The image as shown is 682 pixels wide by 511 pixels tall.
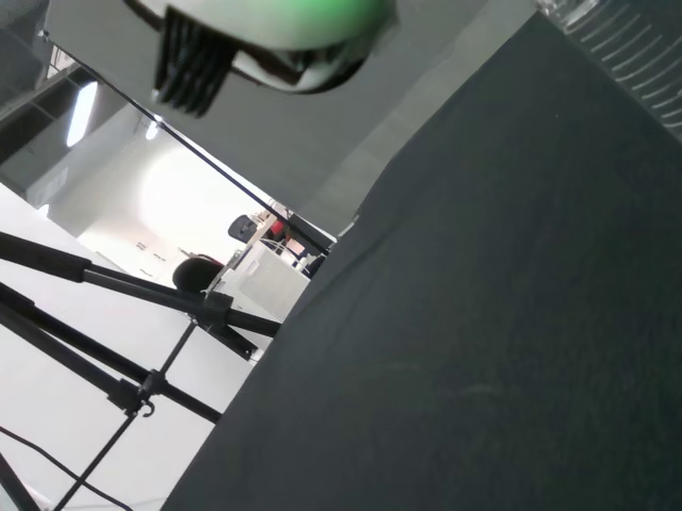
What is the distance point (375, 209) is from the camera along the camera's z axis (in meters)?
0.74

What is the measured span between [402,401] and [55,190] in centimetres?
771.4

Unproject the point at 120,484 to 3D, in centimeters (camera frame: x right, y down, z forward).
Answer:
(-71.0, 73.1, 209.5)

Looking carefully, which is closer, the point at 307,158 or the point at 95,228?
the point at 307,158

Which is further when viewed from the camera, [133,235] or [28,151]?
[133,235]

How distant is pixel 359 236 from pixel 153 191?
7.61 metres

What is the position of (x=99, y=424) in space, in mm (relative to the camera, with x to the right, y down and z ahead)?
(-817, 564, 2199)

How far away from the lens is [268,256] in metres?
2.83

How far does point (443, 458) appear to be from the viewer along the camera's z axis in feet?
0.71

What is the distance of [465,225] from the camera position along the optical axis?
38.3cm

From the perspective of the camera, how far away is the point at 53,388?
219.6 centimetres

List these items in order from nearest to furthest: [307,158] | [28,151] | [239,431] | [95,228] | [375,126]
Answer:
[239,431] → [375,126] → [307,158] → [28,151] → [95,228]

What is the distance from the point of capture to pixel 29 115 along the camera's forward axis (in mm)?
6787

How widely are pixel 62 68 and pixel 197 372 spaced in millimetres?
5717

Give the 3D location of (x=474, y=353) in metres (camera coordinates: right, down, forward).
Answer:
(0.051, 0.038, 0.252)

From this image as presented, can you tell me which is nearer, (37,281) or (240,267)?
(37,281)

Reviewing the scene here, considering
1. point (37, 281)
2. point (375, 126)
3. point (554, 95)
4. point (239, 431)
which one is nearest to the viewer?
point (554, 95)

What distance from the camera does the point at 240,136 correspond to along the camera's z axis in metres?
2.31

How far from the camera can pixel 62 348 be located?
92.0 cm

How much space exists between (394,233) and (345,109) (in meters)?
1.58

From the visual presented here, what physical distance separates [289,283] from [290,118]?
884 millimetres

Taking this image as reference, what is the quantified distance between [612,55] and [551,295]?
118mm

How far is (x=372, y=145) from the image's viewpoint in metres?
2.12
